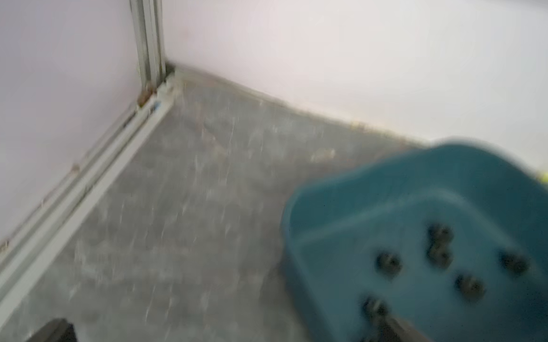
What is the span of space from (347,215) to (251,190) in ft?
0.320

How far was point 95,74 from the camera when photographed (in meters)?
0.346

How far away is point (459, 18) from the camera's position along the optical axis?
1.200 feet

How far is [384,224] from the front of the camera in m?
0.347

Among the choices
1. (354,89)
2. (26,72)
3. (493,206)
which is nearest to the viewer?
(26,72)

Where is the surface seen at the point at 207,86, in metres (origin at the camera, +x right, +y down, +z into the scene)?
(-0.097, -0.114, 0.443)

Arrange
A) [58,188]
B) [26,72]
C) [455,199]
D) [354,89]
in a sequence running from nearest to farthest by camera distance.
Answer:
[26,72] < [58,188] < [455,199] < [354,89]

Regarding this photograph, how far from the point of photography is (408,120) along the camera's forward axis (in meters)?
0.446

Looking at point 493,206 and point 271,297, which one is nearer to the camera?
point 271,297

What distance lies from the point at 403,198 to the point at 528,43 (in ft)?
0.644

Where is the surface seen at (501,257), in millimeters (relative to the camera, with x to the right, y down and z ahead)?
(211, 76, 348)

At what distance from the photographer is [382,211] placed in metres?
0.354

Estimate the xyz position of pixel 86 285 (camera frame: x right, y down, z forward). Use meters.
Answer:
(-0.155, 0.089, 0.246)

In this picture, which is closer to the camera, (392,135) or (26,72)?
(26,72)

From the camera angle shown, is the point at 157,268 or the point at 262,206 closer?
the point at 157,268

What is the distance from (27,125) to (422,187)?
407mm

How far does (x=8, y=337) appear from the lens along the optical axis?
211mm

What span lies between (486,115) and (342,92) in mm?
166

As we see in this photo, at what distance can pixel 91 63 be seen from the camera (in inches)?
13.17

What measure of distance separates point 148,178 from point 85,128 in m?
0.112

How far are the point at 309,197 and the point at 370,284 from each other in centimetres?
9.3

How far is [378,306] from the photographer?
0.927 feet

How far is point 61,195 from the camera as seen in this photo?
313 mm
